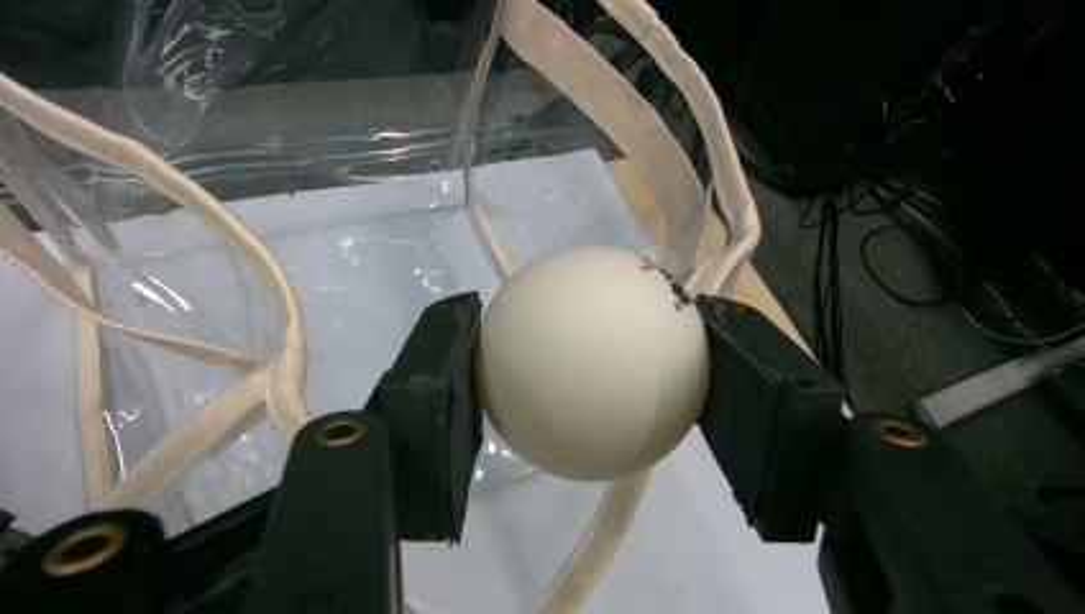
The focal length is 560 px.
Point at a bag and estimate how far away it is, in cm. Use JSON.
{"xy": [449, 159], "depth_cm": 42.6}
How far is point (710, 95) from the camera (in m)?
0.200
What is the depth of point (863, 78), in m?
1.271
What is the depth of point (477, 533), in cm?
29.7
